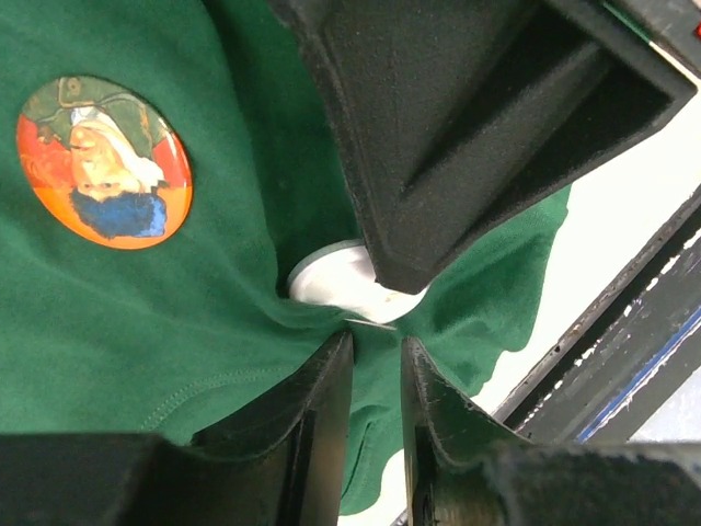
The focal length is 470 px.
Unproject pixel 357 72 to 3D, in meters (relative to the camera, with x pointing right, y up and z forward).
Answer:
(0.001, 0.032, 0.079)

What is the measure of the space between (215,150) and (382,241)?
0.052 metres

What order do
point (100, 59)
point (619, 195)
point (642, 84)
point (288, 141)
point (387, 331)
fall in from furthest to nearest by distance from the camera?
1. point (619, 195)
2. point (387, 331)
3. point (288, 141)
4. point (100, 59)
5. point (642, 84)

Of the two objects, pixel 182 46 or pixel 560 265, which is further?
pixel 560 265

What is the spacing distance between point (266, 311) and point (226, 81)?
0.219 feet

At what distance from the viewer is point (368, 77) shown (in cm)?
8.0

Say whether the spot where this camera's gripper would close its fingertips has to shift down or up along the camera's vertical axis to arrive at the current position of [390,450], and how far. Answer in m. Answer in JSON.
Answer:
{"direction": "down", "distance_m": 0.066}

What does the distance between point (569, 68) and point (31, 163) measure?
127 millimetres

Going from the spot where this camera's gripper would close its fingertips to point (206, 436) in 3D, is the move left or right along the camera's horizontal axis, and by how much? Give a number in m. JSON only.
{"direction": "left", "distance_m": 0.031}

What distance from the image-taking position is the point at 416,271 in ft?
0.399

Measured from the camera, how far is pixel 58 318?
0.487 feet

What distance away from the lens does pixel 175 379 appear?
170 mm

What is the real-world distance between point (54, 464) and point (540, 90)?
8.3cm

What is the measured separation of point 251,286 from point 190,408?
0.204 feet

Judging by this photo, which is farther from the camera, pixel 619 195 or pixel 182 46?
pixel 619 195

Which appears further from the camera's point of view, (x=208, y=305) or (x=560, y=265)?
(x=560, y=265)

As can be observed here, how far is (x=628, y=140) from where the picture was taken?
80mm

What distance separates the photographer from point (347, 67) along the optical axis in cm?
7.7

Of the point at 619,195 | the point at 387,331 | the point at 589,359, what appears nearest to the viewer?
the point at 387,331

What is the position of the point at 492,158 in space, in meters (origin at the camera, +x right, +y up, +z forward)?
(0.029, 0.022, 0.095)

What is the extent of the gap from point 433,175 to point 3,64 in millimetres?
102

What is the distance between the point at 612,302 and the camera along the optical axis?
9.84 inches

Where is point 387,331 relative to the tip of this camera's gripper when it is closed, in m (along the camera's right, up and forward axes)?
(0.005, 0.000, 0.024)

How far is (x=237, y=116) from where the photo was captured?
12.9 cm

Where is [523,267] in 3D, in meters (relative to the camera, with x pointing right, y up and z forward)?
(0.069, -0.002, 0.183)

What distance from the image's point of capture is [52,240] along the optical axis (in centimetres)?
13.7

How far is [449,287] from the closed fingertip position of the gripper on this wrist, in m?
0.049
